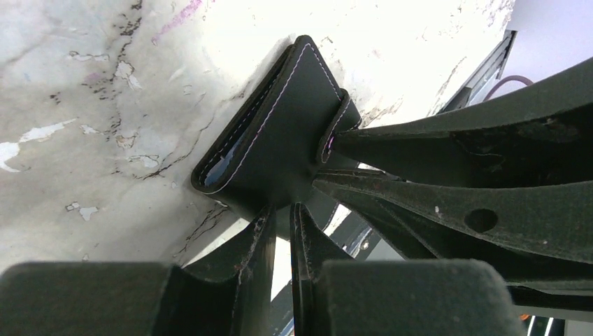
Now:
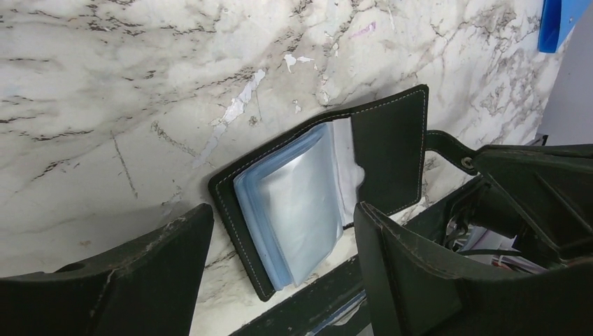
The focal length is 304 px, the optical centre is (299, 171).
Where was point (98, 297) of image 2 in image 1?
on the gripper
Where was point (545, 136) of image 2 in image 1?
[513, 32]
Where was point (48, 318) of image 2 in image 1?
on the gripper
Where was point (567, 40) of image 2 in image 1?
out of view
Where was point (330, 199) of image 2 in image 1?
hidden
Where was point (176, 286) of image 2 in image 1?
on the gripper
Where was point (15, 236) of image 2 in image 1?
out of view
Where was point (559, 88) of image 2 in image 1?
out of view
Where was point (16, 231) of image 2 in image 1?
out of view
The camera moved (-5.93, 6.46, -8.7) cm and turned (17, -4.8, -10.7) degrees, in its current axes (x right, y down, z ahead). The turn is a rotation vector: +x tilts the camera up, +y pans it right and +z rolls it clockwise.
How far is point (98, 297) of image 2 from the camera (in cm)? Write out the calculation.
In image 1: it moves with the camera, so can't triangulate
Estimated depth ≈ 6.3 cm
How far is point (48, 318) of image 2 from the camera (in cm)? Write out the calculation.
In image 1: it moves with the camera, so can't triangulate
Estimated depth ≈ 5.4 cm
